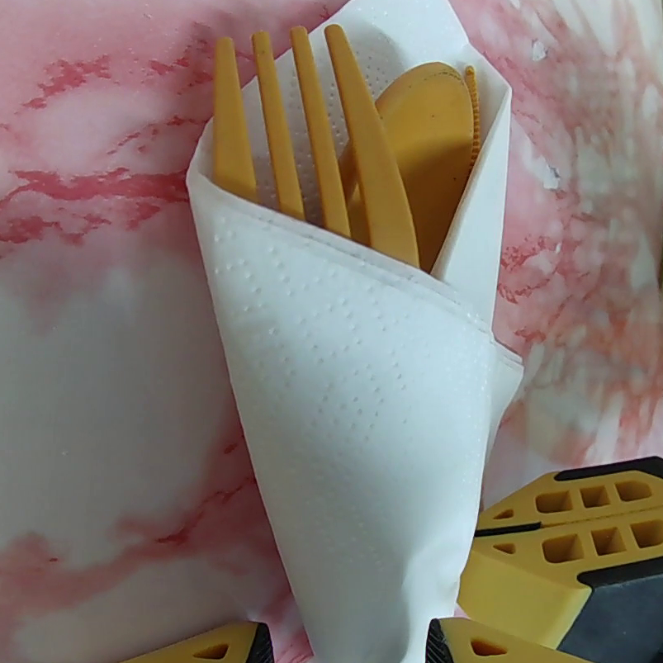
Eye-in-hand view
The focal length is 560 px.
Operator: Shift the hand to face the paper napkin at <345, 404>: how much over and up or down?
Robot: About 0.005 metres to the right and 0.048 metres up.
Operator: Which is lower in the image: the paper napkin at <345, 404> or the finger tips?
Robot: In the image, the finger tips appear lower than the paper napkin at <345, 404>.
